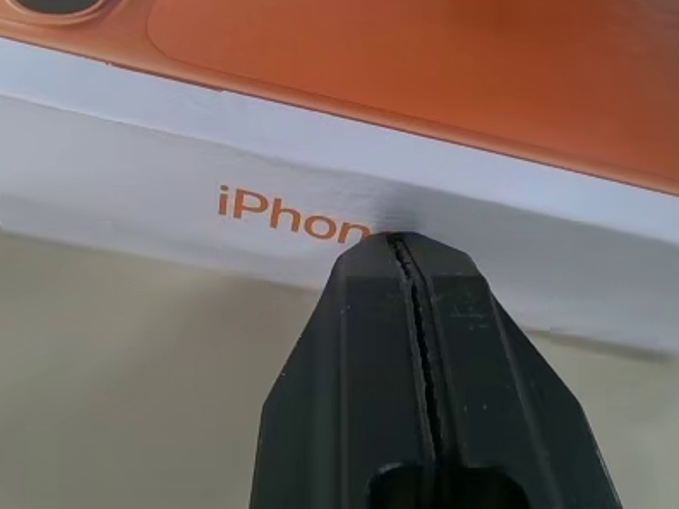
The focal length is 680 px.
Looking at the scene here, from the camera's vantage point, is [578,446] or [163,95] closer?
[578,446]

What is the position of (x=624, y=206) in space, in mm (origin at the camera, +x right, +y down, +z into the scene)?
(40, -7, 95)

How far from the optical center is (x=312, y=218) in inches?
3.83

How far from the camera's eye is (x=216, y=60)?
9.5 cm

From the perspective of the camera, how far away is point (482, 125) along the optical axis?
97 millimetres

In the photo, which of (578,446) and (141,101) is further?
(141,101)

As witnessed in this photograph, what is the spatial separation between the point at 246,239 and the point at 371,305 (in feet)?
0.11

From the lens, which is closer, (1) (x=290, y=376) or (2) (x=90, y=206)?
(1) (x=290, y=376)

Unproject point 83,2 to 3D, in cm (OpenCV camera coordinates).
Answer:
(-3.8, -3.7, 9.6)

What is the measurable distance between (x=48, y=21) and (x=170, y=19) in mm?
17

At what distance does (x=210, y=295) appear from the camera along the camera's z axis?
12.0cm

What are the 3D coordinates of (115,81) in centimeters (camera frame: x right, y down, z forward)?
(-3.0, -2.4, 9.0)

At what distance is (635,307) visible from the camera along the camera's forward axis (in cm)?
10.7

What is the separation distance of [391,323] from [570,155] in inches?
1.73

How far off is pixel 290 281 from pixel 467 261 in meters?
0.04

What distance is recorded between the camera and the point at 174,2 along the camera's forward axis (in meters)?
0.10

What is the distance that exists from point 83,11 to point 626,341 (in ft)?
0.33

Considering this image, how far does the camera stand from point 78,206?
102 millimetres

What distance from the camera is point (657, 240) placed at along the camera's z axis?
9.4 cm

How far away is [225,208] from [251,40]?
0.03 m

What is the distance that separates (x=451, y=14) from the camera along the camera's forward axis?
0.11m
